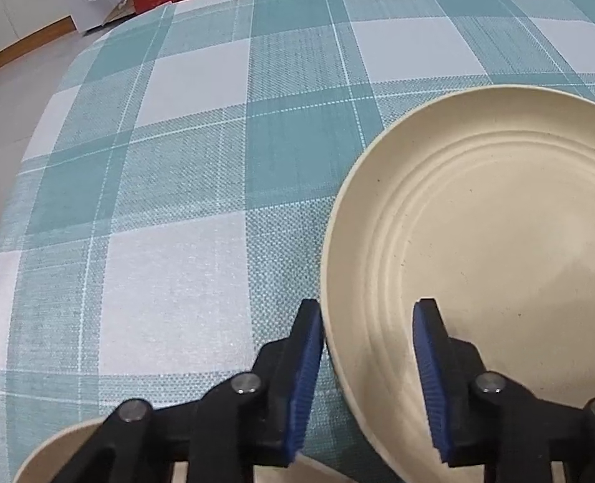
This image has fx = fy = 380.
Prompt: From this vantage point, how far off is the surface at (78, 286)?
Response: 175 millimetres.

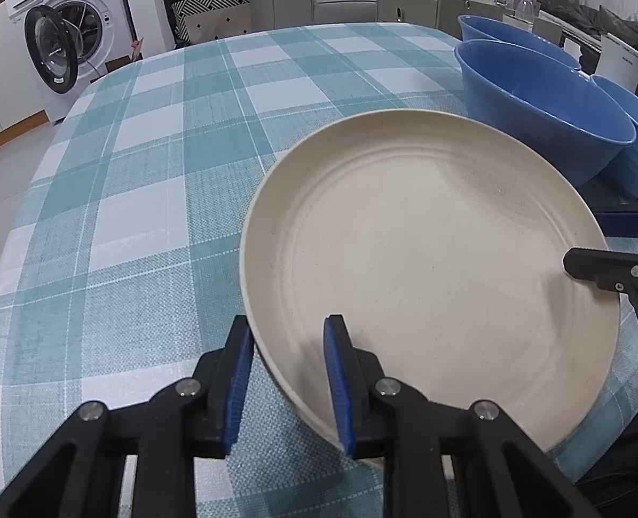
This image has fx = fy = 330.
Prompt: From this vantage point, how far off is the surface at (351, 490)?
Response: 117 millimetres.

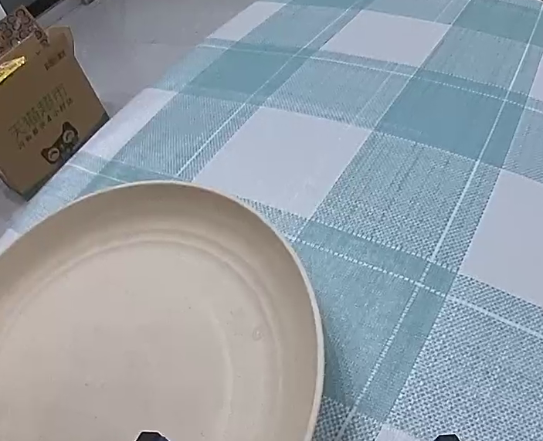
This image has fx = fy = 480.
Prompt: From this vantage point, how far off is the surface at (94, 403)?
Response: 186 millimetres.

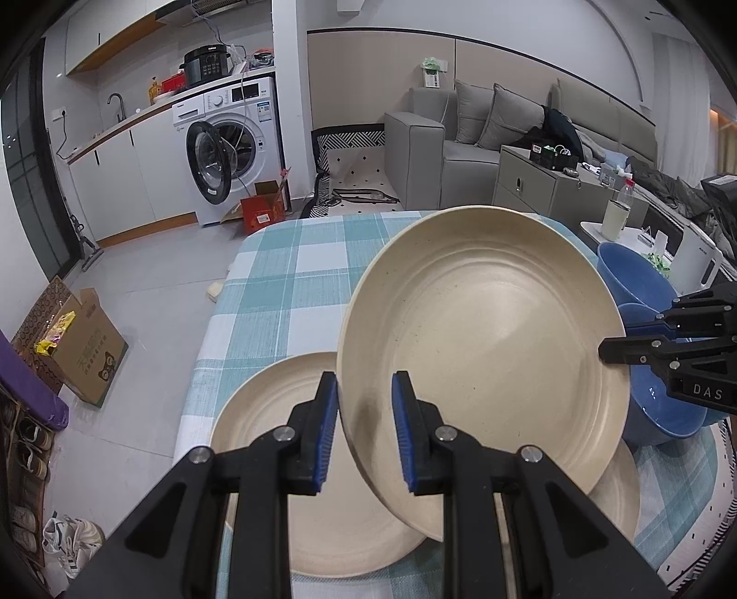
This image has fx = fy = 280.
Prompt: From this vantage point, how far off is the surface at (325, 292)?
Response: 367 millimetres.

